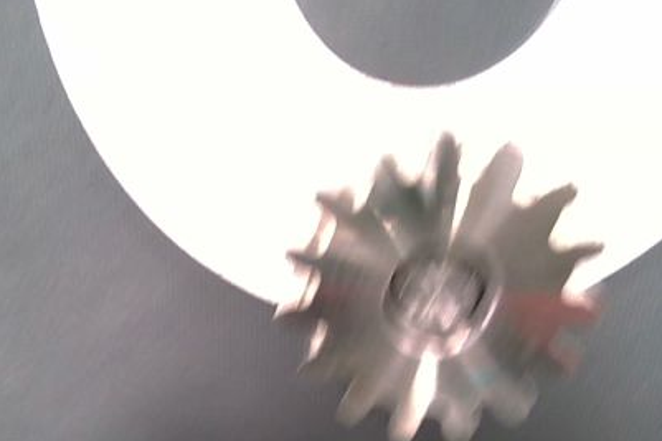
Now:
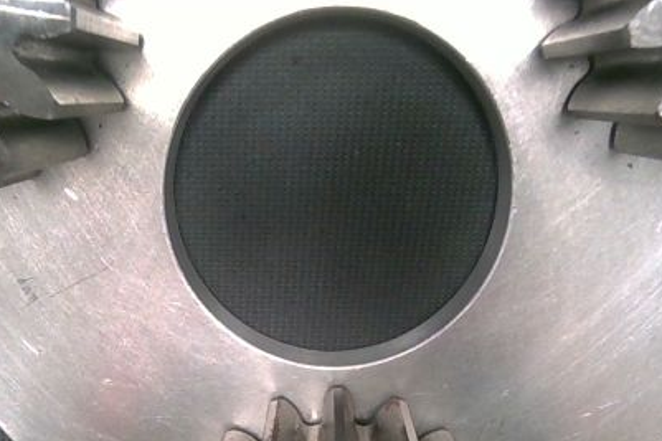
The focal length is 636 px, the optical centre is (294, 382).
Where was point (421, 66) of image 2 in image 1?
out of view
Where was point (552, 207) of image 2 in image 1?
out of view
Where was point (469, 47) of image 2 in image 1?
out of view
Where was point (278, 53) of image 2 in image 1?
out of view
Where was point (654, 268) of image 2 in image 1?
out of view
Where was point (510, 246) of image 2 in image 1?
out of view
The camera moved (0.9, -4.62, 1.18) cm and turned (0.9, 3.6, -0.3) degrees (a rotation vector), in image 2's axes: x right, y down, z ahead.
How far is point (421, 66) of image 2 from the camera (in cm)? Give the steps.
In image 1: out of view, so can't triangulate
Depth by eye ≈ 8.9 cm
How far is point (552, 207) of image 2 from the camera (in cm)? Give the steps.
In image 1: out of view, so can't triangulate
Depth by eye ≈ 9.2 cm
